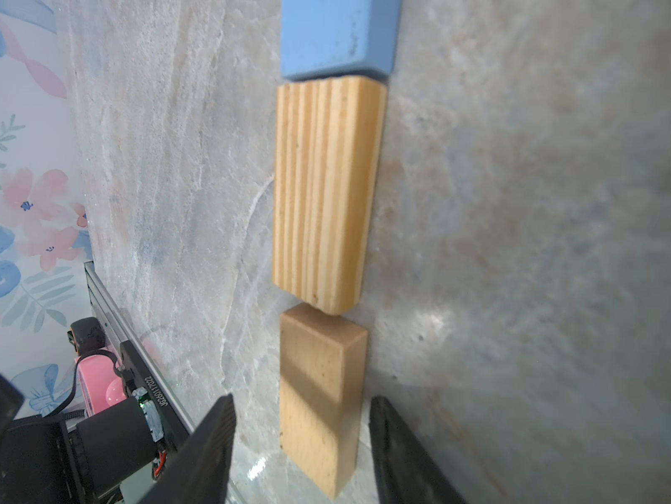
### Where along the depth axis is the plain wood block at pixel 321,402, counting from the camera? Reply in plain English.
Measured from the camera, the plain wood block at pixel 321,402 is 96 millimetres away.

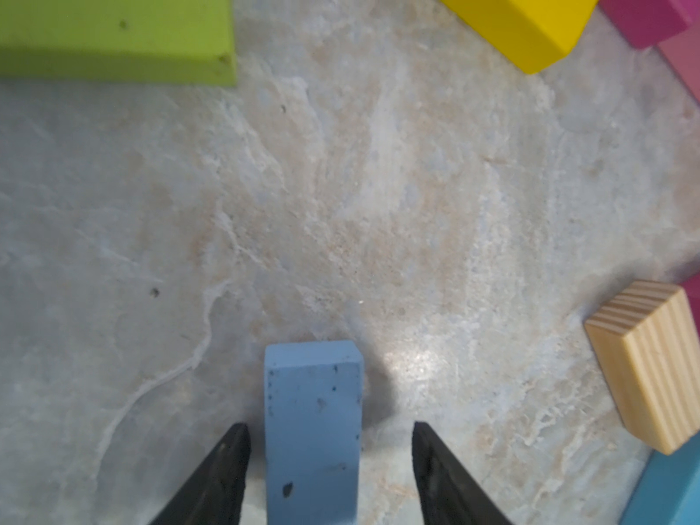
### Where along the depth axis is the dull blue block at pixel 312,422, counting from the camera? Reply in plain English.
Measured from the camera, the dull blue block at pixel 312,422 is 83 millimetres away.

